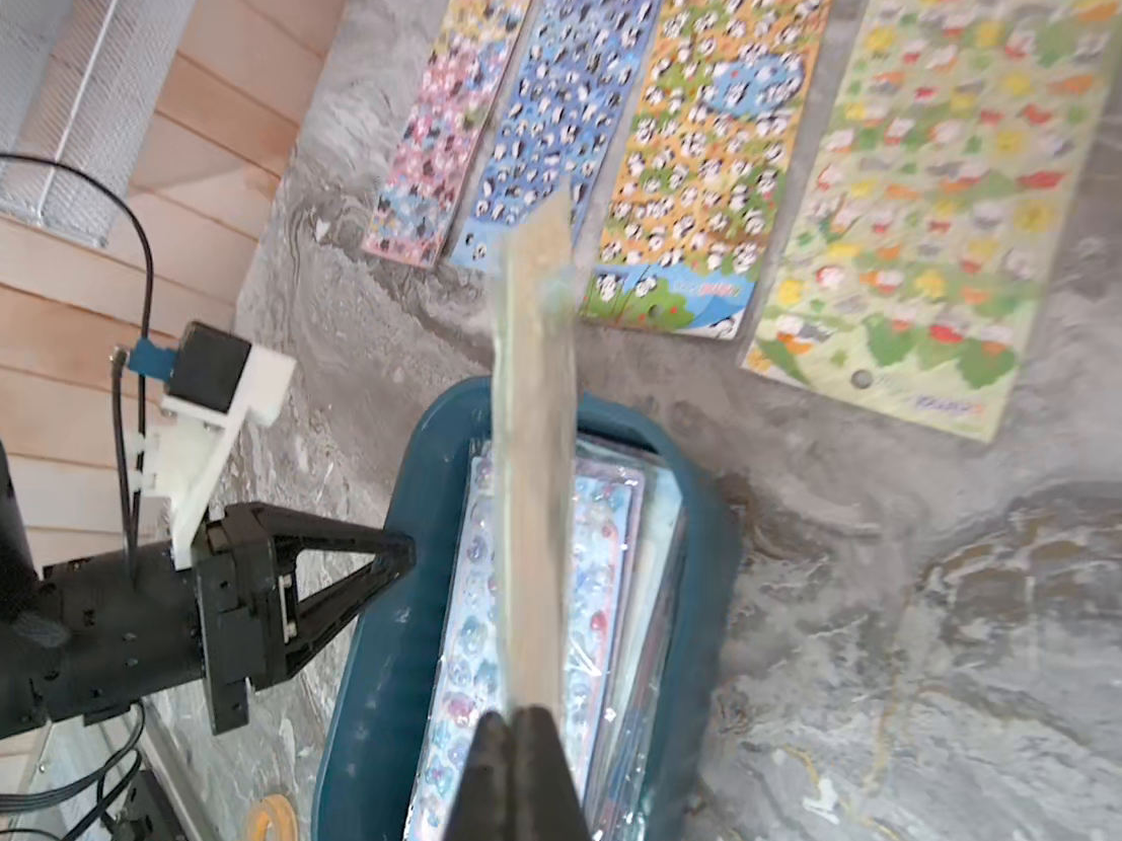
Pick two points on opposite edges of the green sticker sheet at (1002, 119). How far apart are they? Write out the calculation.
Real size ≈ 9.9 cm
Opposite edges: (849, 68), (1088, 148)
Apparent size = √((1088 - 849)² + (148 - 68)²) = 252 px
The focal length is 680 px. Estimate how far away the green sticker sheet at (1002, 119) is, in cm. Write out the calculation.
Distance from the camera = focal length × real size / apparent size = 680 × 9.9 / 252 = 26.7 cm
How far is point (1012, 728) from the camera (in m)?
0.224
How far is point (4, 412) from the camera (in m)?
0.601
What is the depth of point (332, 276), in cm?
56.0
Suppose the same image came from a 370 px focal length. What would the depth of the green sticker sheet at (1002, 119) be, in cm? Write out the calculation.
Distance from the camera = focal length × real size / apparent size = 370 × 9.9 / 252 = 14.5 cm
